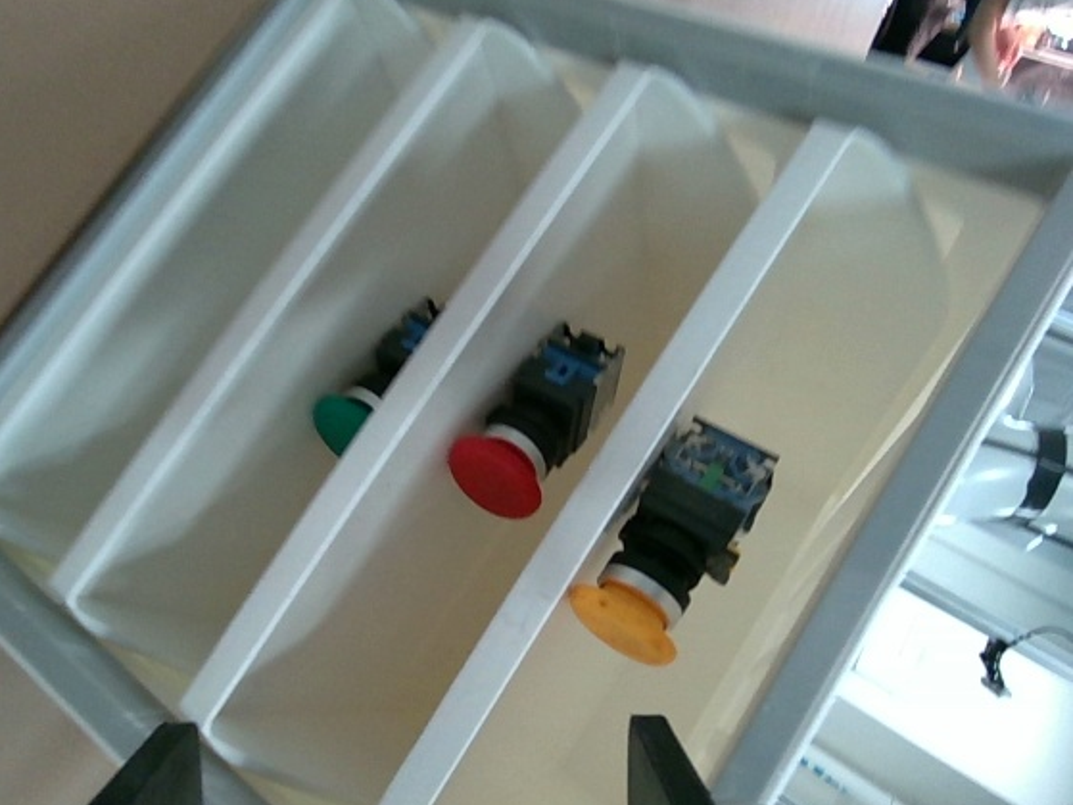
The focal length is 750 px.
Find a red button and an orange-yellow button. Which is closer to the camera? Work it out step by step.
Red button: pixel (498, 473), depth ≈ 25.7 cm
Orange-yellow button: pixel (630, 617), depth ≈ 22.1 cm
Comparison: 22.1 < 25.7
Closer: orange-yellow button
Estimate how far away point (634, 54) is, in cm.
25.1
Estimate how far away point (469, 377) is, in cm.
24.9
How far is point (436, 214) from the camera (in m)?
0.303
